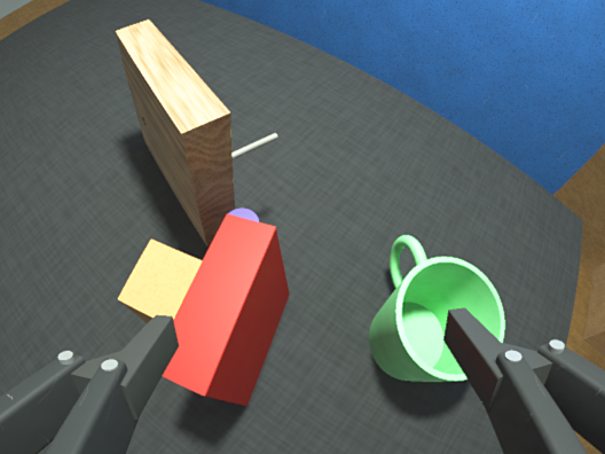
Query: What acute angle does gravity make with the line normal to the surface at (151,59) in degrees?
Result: 0
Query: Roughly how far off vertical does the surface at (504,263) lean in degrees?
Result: 90
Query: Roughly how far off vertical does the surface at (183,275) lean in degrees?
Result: 90
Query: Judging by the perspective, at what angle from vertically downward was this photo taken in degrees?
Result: 30
